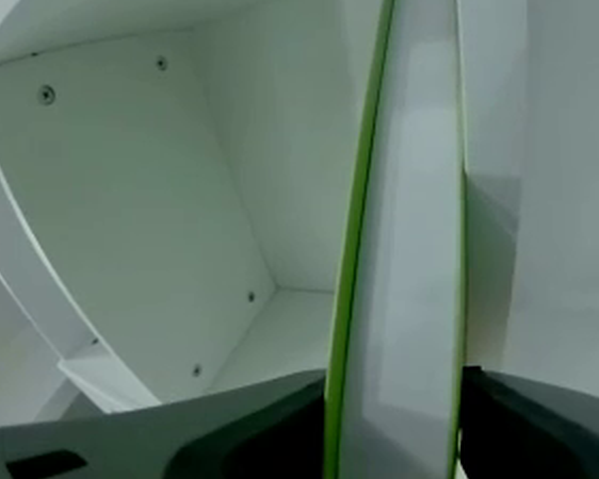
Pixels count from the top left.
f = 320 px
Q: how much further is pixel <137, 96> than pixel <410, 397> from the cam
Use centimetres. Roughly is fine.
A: Something like 22 cm.
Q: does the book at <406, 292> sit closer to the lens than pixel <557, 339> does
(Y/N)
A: Y
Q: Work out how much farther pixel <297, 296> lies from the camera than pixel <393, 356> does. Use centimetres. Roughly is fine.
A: Something like 41 cm.
